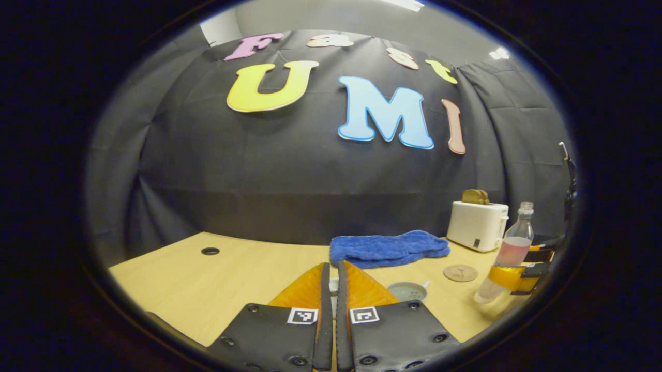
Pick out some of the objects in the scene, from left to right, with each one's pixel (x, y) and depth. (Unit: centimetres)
1. yellow letter U: [243, 96]; 44.7 cm
2. blue letter M: [363, 96]; 51.9 cm
3. blue towel: [368, 251]; 40.4 cm

